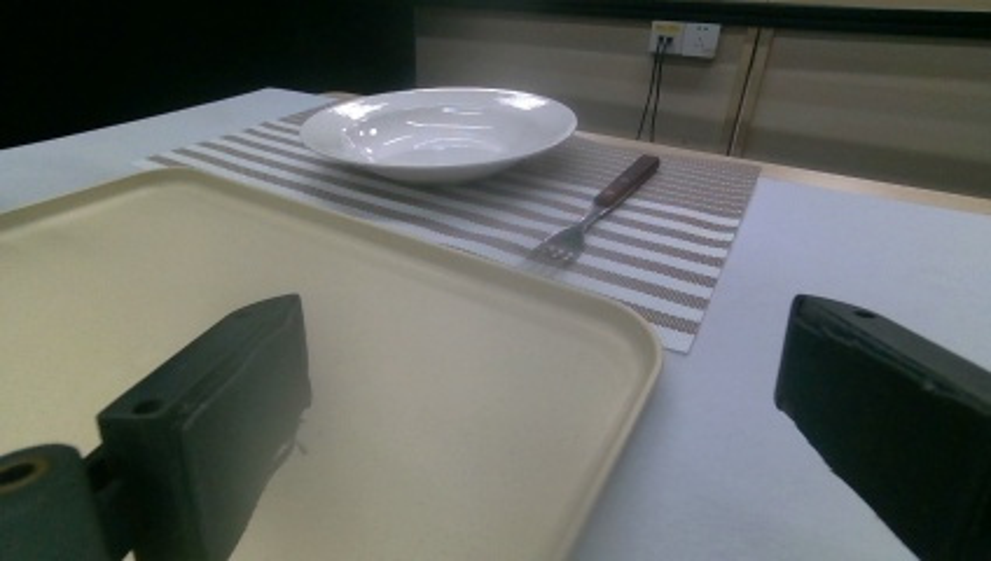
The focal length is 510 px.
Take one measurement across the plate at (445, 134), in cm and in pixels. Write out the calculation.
True span ≈ 19.1 cm
Edge pixels: (302, 136), (566, 136)
Apparent span = 566 - 302 = 264 px
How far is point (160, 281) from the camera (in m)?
0.259
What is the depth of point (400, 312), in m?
0.236
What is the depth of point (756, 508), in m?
0.155
